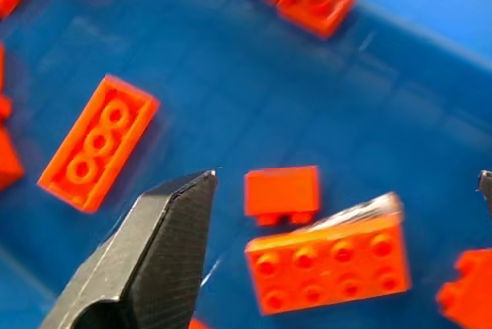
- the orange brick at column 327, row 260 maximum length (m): 0.058
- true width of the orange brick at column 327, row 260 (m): 0.027
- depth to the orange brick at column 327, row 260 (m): 0.146
